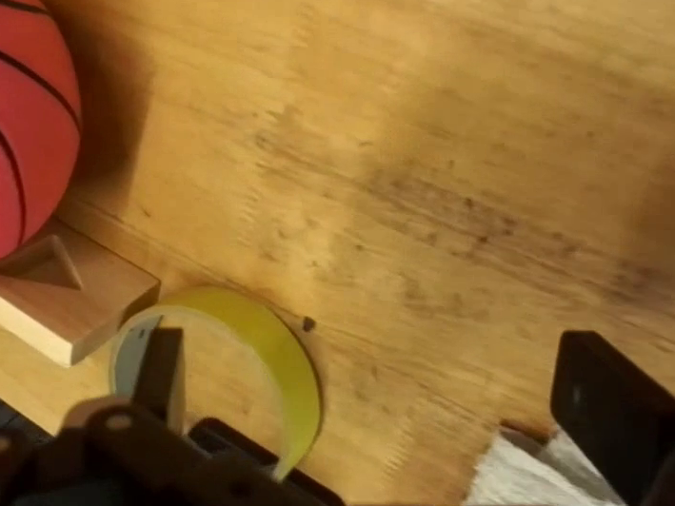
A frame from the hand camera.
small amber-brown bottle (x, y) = small amber-brown bottle not visible
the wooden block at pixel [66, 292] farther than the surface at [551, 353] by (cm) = 3.5
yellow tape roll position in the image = [294, 377]
